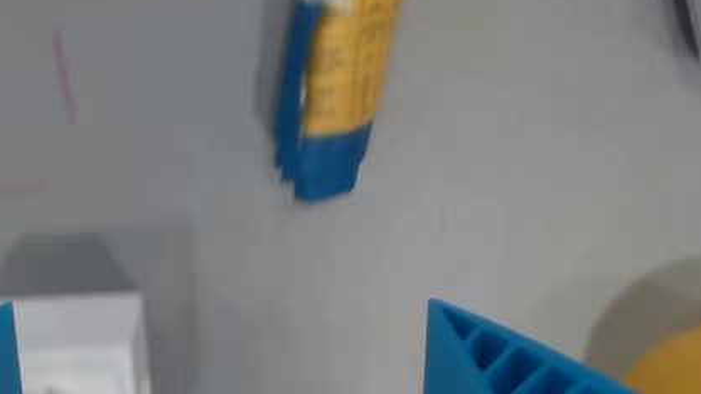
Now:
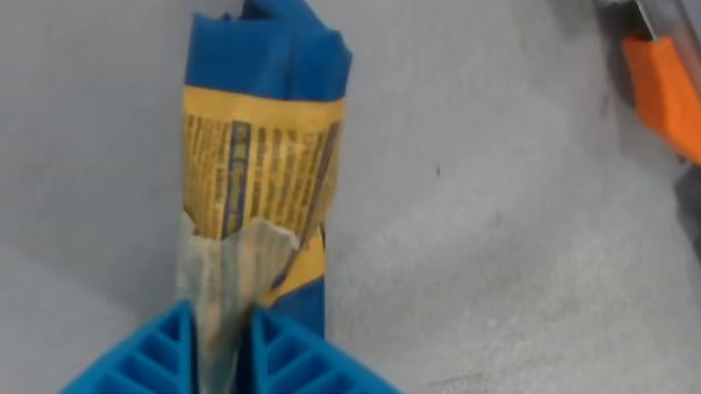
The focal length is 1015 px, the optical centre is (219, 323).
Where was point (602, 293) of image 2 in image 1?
out of view
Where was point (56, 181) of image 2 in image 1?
out of view
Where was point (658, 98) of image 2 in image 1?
out of view
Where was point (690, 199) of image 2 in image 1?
out of view
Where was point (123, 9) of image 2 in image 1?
out of view
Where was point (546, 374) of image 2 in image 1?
[545, 3]
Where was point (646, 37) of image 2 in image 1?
out of view
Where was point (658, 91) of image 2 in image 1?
out of view
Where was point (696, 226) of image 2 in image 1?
out of view
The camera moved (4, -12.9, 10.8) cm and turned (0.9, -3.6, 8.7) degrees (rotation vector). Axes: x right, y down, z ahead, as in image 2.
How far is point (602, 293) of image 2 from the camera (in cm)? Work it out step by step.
Same point in image 1: out of view, so can't triangulate
Depth by eye: about 22.1 cm
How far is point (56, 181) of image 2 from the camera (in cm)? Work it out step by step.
Same point in image 1: out of view, so can't triangulate
Depth by eye: about 20.8 cm
